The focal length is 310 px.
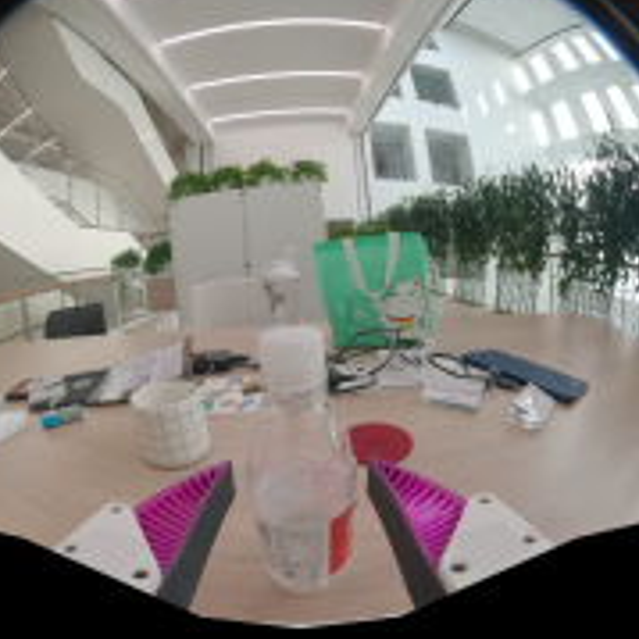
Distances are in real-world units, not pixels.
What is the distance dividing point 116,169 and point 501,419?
6.727 m

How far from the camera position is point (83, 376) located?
1.717 ft

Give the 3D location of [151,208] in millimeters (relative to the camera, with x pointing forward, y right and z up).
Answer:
(5687, -3531, 2453)

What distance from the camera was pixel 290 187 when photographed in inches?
108.51

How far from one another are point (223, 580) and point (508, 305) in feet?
11.178

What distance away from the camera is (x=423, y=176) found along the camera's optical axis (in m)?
6.028

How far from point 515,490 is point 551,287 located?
2.788 metres

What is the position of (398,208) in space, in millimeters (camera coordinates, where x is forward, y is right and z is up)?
(4762, 1288, 1816)

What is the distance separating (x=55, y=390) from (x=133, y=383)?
0.606ft

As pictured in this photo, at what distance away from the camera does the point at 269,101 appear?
6202mm

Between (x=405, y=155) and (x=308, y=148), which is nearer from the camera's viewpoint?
(x=405, y=155)

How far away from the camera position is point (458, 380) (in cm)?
44.5

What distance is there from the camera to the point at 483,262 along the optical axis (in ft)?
10.333

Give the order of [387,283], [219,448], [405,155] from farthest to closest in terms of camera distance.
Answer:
[405,155], [387,283], [219,448]

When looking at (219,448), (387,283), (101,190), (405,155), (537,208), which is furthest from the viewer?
(405,155)

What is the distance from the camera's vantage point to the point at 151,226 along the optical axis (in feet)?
19.623

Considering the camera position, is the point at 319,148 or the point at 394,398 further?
the point at 319,148

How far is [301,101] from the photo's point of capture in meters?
6.307

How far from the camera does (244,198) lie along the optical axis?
272.3 cm

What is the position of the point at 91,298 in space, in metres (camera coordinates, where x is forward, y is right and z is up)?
(4.031, -3.657, 0.428)

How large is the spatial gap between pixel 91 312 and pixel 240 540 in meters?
1.638

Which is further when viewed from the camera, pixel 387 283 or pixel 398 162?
pixel 398 162

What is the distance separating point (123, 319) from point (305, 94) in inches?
253.76
